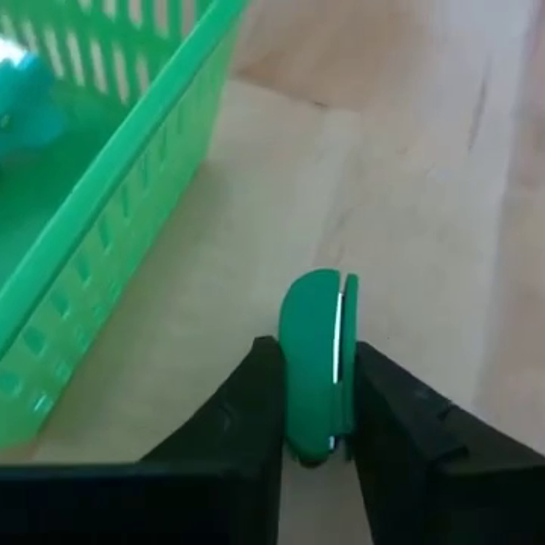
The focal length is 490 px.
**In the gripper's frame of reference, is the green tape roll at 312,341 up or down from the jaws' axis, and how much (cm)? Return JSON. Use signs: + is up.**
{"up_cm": 0.9}

